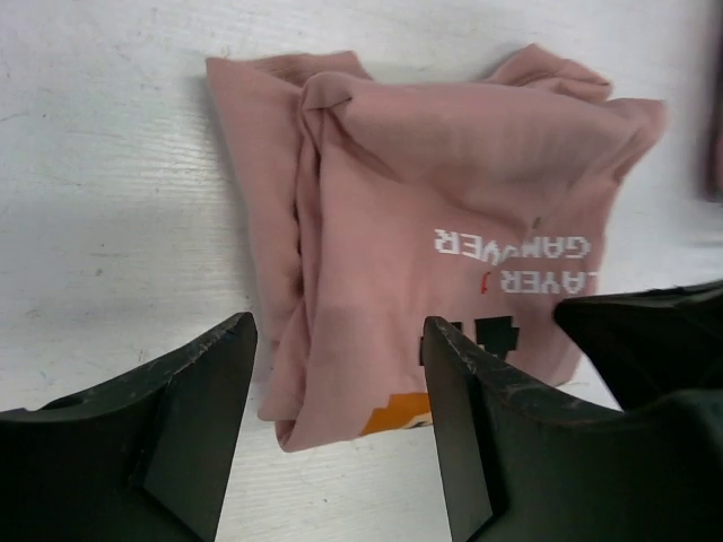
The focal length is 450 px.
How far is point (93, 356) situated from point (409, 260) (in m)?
0.156

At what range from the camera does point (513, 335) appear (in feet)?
0.844

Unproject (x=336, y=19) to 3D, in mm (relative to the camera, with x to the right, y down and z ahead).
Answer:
(-9, -133, 228)

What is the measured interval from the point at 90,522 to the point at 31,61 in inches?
7.74

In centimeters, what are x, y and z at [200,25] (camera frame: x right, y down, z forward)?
(-7.1, -11.6, 20.4)

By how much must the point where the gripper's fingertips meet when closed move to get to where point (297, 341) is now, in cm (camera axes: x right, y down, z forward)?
(-1.9, 1.3, 4.8)

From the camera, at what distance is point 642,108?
23.9 centimetres

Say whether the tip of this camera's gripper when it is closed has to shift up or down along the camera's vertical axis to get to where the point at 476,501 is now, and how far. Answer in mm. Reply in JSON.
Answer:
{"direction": "down", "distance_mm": 27}

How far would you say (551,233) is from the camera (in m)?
0.255

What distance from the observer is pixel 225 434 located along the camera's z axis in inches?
4.71

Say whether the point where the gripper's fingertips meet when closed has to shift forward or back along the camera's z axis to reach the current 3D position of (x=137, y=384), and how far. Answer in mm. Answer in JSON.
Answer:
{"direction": "back", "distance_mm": 62}

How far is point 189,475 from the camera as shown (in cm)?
9.4

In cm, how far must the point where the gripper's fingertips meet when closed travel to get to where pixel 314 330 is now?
4.0

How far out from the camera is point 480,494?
82 mm

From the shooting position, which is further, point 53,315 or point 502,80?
point 502,80

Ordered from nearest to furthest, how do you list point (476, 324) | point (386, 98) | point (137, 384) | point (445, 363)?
1. point (137, 384)
2. point (445, 363)
3. point (386, 98)
4. point (476, 324)

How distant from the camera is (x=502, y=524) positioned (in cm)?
7.6

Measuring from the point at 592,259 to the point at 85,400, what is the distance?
0.865 feet

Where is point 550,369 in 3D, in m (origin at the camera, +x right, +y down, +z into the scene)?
(0.125, 0.060, 0.278)

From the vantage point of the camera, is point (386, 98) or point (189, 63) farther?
point (189, 63)

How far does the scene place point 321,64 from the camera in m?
0.225

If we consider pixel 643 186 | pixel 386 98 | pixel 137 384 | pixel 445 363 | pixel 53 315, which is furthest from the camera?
pixel 643 186

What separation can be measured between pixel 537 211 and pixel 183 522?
0.221 metres

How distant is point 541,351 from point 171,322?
0.698 ft

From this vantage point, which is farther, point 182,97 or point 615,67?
point 615,67

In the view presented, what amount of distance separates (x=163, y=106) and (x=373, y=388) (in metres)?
0.162

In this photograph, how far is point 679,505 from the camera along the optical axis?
0.121 feet
